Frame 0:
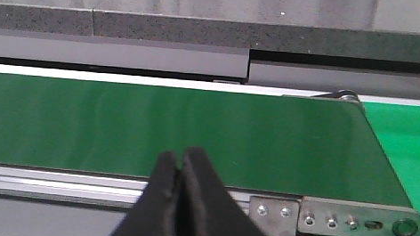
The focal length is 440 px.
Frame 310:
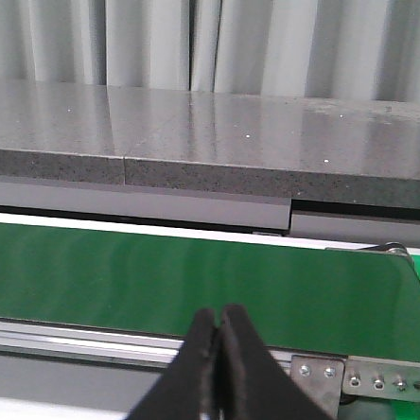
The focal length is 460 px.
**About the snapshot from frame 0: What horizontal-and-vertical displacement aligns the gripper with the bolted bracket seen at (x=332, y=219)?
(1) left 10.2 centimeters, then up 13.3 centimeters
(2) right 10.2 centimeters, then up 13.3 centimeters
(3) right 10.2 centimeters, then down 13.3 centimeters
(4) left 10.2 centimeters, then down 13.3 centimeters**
(3) right 10.2 centimeters, then down 13.3 centimeters

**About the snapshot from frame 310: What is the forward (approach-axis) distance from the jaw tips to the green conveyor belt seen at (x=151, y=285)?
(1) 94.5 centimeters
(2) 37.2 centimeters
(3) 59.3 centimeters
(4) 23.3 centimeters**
(4) 23.3 centimeters

